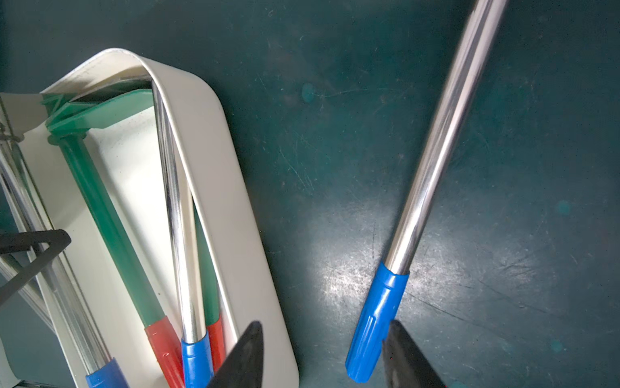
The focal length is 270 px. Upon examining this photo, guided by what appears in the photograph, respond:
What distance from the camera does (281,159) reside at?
261 mm

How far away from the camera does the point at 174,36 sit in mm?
279

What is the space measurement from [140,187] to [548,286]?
1.351 ft

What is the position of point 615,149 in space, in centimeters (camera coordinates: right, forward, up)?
(20.0, 17.2, 2.8)

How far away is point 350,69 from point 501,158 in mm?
132

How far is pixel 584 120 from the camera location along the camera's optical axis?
0.175m

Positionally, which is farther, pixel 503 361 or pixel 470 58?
pixel 503 361

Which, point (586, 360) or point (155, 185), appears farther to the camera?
point (155, 185)

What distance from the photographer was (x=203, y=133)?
226 mm

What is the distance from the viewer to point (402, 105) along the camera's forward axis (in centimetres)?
21.4

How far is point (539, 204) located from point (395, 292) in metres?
0.122

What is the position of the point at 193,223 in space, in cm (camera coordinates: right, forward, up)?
(-11.0, 26.0, -2.5)

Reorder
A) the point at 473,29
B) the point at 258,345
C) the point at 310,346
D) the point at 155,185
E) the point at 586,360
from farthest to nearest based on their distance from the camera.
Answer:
the point at 155,185, the point at 310,346, the point at 586,360, the point at 473,29, the point at 258,345

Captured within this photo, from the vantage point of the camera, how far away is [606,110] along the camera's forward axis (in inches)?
6.70

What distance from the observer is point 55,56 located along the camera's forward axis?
0.352m

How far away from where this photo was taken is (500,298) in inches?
8.48

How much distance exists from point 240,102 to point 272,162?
0.207 feet

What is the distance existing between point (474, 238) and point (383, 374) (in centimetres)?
15.3

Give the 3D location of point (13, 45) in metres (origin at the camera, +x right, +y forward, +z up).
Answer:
(-0.413, 0.379, 0.194)

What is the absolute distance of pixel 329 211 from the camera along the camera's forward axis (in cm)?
25.4

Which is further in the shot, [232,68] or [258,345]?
[232,68]

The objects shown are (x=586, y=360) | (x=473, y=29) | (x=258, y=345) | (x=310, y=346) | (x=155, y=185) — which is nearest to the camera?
(x=258, y=345)

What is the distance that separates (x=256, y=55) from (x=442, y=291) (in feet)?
0.839
